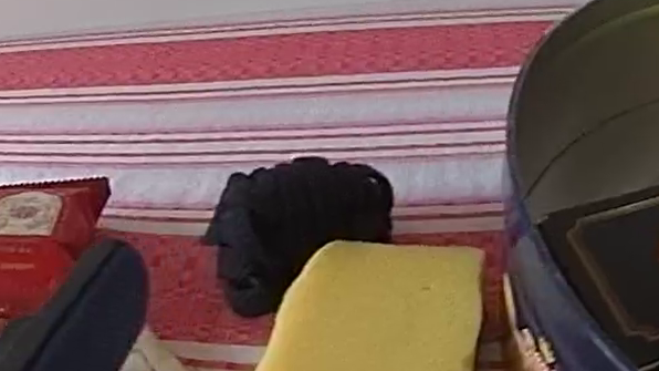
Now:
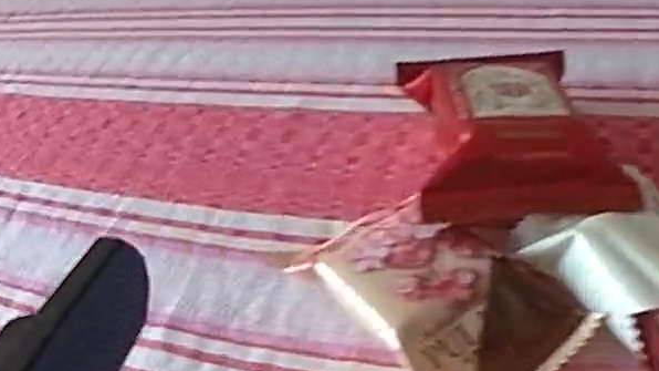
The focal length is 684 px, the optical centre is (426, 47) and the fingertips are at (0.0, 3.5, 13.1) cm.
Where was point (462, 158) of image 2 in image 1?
out of view
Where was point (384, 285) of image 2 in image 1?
out of view
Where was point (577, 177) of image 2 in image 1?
[30, 283]
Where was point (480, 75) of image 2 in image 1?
[12, 200]
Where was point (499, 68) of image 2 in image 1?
[37, 193]
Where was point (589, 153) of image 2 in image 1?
[54, 266]
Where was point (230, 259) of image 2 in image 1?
out of view
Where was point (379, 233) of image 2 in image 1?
out of view
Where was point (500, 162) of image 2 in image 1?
out of view
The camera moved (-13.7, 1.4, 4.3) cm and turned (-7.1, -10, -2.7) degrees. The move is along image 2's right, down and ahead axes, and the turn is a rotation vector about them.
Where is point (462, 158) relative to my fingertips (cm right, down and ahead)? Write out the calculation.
Match in image 1: out of view, so can't triangulate
Estimated depth ≈ 17.6 cm
Right of the camera = (x - centre x) × depth / focal length = (462 - 426) × 17.6 / 684 = 0.9 cm
Down from the camera = (y - centre y) × depth / focal length = (158 - 47) × 17.6 / 684 = 2.9 cm
From the fingertips = (right, down, depth) - fingertips = (0.9, 2.9, 17.6) - (0.0, 3.5, 13.1) = (0.9, -0.6, 4.5) cm
Between the fingers? no
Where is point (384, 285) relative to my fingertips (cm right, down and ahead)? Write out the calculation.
Match in image 1: out of view, so can't triangulate
Estimated depth ≈ 16.1 cm
Right of the camera ≈ -1.1 cm
Down from the camera ≈ 5.8 cm
From the fingertips = (right, down, depth) - fingertips = (-1.1, 5.8, 16.1) - (0.0, 3.5, 13.1) = (-1.1, 2.3, 3.0) cm
Between the fingers? no
